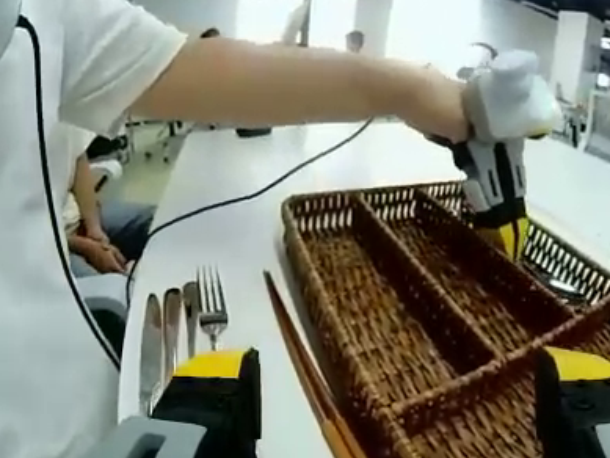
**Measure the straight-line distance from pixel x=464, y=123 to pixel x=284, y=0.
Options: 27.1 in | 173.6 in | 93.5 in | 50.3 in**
173.6 in

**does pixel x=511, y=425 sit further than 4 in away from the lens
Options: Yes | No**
Yes

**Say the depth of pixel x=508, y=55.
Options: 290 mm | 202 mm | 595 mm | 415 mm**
202 mm

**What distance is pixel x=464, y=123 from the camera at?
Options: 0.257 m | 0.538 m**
0.257 m

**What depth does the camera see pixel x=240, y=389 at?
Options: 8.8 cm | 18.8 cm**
8.8 cm

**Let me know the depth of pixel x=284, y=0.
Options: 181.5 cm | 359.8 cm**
359.8 cm

